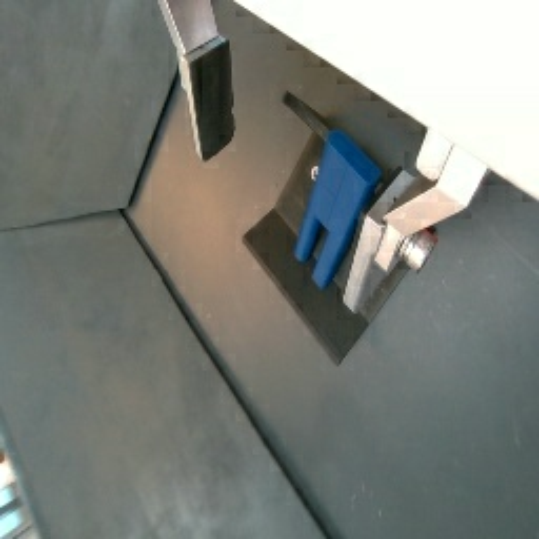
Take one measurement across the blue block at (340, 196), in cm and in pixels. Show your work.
Physical size ≈ 9.6 cm
Endpoints: (314, 276), (357, 147)
Size in pixels = √((357 − 314)² + (276 − 147)²) = 136 px
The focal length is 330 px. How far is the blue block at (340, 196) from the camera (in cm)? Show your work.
Distance = focal length × physical size ÷ size in pixels = 330 × 9.6 ÷ 136 = 23.3 cm
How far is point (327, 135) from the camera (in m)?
0.234
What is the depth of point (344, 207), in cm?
22.7
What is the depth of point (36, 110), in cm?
37.0
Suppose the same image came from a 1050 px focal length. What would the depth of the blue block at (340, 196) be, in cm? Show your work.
Distance = focal length × physical size ÷ size in pixels = 1050 × 9.6 ÷ 136 = 74.1 cm
